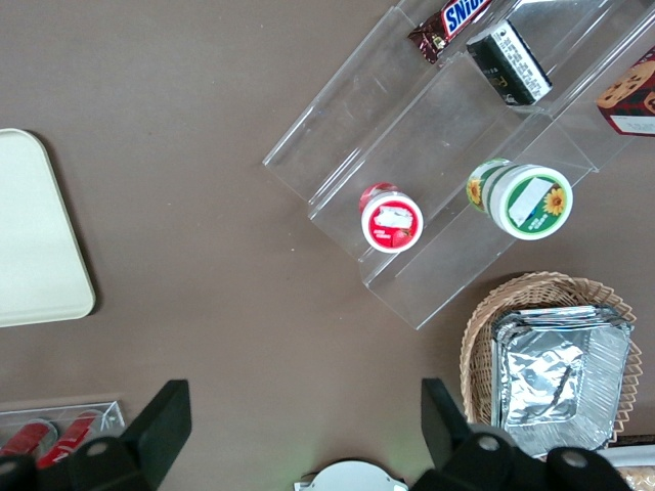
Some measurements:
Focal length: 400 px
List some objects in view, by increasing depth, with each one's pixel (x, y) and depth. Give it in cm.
- red cookie box: [628, 105], 30.8 cm
- black box: [500, 53], 34.0 cm
- white red lidded jar: [392, 222], 35.6 cm
- Snickers bar: [431, 37], 42.7 cm
- clear plastic bin: [384, 74], 47.4 cm
- clear acrylic display stand: [388, 114], 48.8 cm
- wicker basket: [541, 288], 51.5 cm
- white tray: [44, 277], 55.6 cm
- red soda can: [37, 436], 59.1 cm
- clear plastic bin: [113, 423], 61.8 cm

